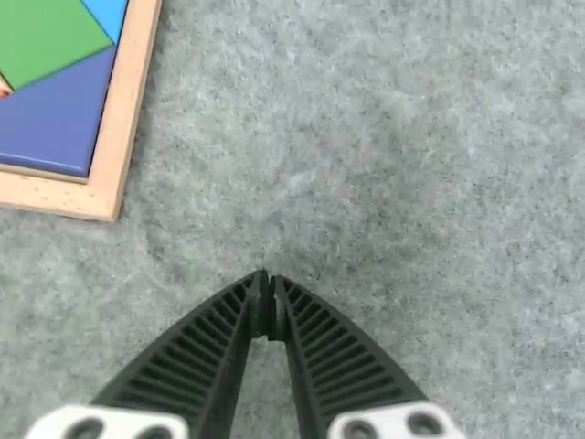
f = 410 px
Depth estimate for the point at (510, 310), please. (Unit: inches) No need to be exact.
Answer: 7 inches
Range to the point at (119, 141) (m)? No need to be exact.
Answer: 0.14 metres
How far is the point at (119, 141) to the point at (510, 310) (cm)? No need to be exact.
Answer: 16 centimetres
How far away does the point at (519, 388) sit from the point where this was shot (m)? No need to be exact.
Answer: 0.16 metres
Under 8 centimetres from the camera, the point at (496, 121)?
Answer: Nope
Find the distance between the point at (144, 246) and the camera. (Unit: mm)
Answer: 137 millimetres
